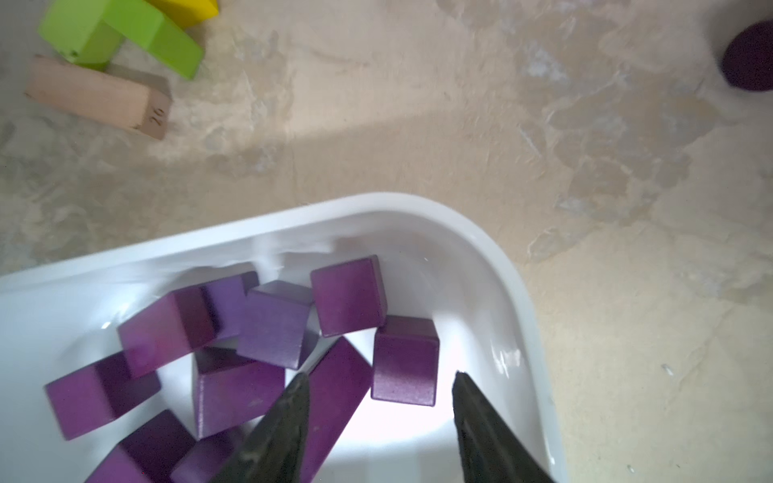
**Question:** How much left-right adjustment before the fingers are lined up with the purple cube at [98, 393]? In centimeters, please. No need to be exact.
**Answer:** 14 cm to the left, more or less.

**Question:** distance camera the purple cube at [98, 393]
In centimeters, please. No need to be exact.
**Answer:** Close to 14 cm.

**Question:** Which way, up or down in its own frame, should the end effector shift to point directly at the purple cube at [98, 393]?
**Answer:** Move the gripper down.

